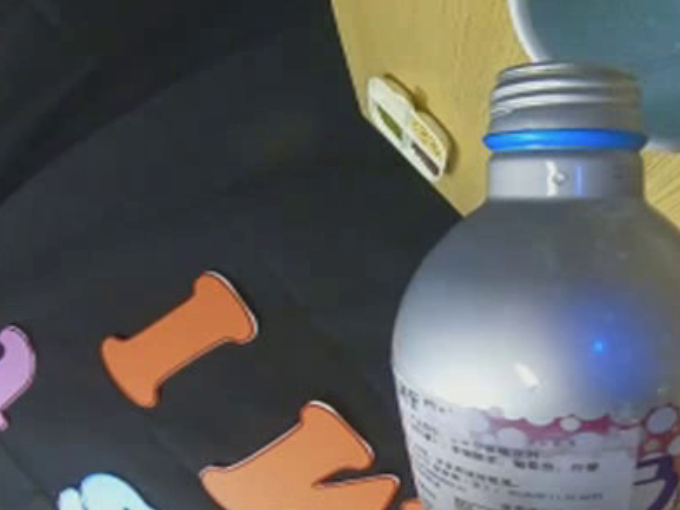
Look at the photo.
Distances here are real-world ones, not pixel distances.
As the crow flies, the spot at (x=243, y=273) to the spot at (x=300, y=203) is 124 millimetres.
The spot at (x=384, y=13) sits 444 millimetres from the camera.
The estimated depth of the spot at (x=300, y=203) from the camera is 745 millimetres.
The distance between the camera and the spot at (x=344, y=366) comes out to 712 millimetres.
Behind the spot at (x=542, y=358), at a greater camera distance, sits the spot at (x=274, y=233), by 667 millimetres.
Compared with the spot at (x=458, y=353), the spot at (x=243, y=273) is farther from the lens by 650 millimetres.
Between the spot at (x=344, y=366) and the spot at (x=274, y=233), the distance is 215 millimetres.
